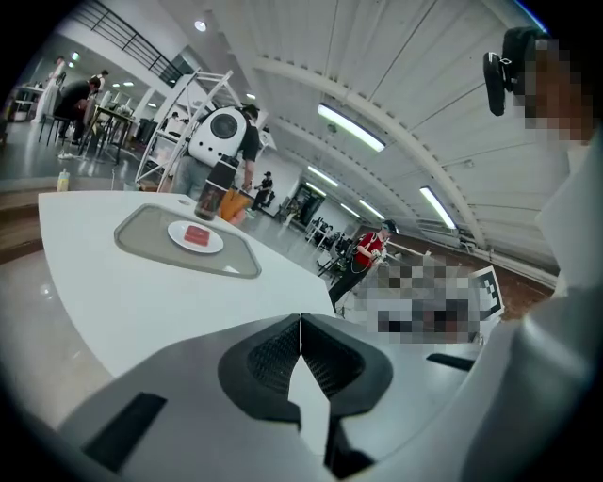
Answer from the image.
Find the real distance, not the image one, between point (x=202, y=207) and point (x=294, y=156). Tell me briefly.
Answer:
roughly 493 cm
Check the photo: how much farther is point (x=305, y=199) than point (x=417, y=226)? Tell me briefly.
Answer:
Approximately 126 cm.
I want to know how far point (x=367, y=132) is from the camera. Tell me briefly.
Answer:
Somewhere near 172 cm.
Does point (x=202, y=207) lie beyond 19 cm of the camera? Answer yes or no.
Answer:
yes
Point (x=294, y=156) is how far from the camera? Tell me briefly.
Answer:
Close to 450 cm.
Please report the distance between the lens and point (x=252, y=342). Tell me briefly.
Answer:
Approximately 6 cm.
